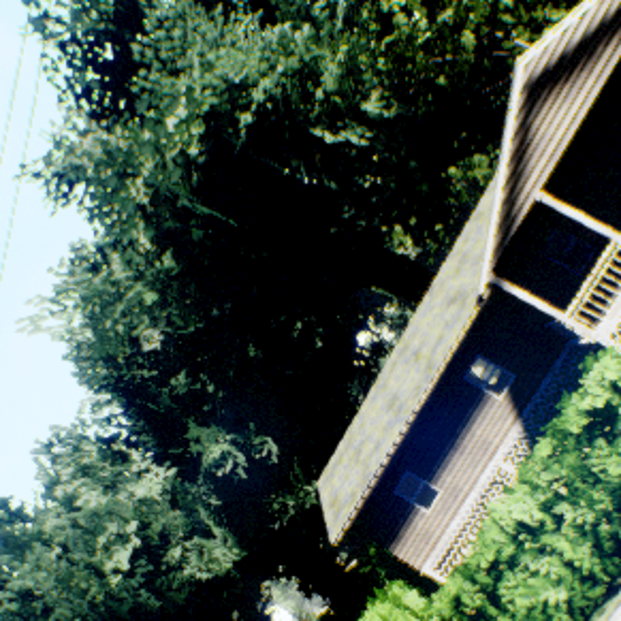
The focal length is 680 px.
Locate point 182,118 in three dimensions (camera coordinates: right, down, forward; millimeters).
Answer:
(-6477, -9160, 37571)

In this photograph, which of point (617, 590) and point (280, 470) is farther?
point (280, 470)

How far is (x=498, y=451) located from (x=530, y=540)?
14.1 metres

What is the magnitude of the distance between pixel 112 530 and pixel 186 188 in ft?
111

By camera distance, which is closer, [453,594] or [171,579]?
[453,594]

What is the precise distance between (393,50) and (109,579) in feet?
132

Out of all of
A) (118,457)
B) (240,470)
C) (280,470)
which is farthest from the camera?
(118,457)

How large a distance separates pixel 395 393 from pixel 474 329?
411cm

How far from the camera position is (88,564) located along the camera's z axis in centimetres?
5498

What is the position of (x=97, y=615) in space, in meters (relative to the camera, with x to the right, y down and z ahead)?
(-16.54, 23.56, 49.06)

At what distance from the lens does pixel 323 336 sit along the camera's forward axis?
131 ft

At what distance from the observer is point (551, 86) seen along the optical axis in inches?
796

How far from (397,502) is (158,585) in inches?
1554

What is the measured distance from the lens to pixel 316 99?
3621cm

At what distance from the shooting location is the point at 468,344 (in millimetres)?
25012

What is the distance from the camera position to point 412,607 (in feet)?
77.8

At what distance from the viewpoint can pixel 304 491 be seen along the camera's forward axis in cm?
3937

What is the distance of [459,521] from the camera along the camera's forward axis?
80.9 feet

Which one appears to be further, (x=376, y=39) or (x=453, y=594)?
(x=376, y=39)

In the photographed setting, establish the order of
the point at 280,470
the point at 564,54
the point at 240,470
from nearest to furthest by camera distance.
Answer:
the point at 564,54, the point at 240,470, the point at 280,470

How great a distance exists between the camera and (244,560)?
4392cm

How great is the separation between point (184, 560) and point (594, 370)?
178ft

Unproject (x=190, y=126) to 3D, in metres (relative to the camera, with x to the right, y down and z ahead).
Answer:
(-5.87, -8.49, 36.39)
